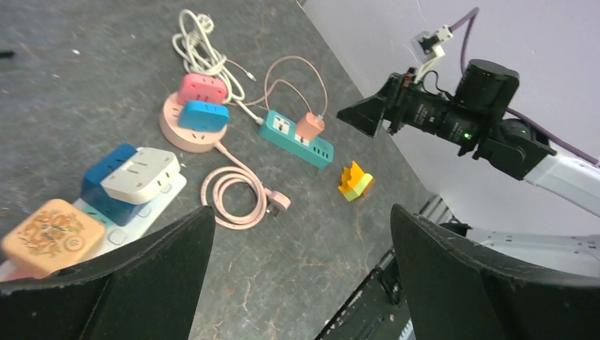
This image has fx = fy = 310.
1. To wedge a folded napkin into the gap between the white power strip at (122, 235) and the teal power strip at (278, 129), which side of the white power strip at (122, 235) should it go against, from the camera's view: left or right?
Right
2. If a spotlight crossed the photo starting at the right edge, would it light the white power strip at (122, 235) before or after lighting the centre?
After
3. With view-space z negative in front of the camera, would the teal power strip at (278, 129) or the white power strip at (122, 235) have a z of smaller magnitude? Answer the white power strip at (122, 235) or the teal power strip at (278, 129).
The white power strip
4. Assuming identical actual sizes, which would cover more pixels: the teal power strip at (278, 129) or the white power strip at (122, 235)?
The white power strip
